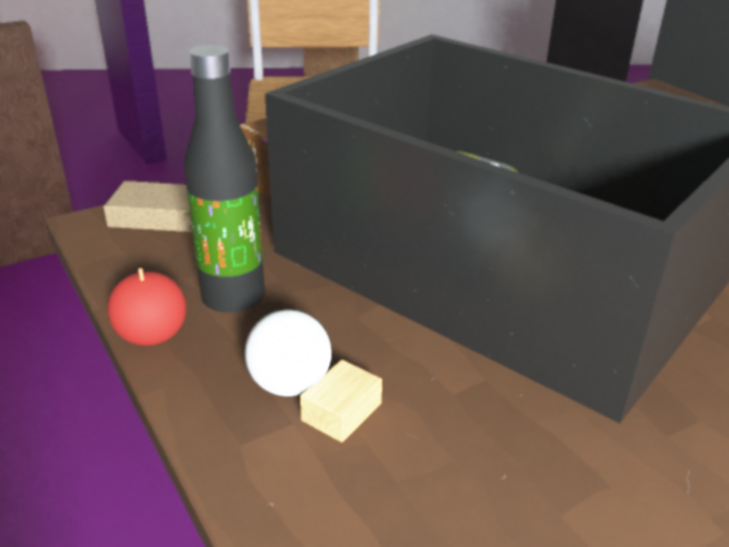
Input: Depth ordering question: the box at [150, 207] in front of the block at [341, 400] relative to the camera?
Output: no
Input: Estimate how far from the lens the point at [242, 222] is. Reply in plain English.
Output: The depth at the point at [242, 222] is 644 mm.
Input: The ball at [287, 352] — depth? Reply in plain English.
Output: From the viewpoint of this photo, the ball at [287, 352] is 558 mm away.
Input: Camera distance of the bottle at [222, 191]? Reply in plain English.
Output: The estimated depth of the bottle at [222, 191] from the camera is 622 mm.
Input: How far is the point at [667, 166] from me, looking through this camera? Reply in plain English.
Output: Judging by eye, the point at [667, 166] is 724 mm from the camera.
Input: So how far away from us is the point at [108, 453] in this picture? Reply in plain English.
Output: The distance from the camera to the point at [108, 453] is 1734 mm.
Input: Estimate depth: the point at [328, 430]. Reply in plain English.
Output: The point at [328, 430] sits 560 mm from the camera.
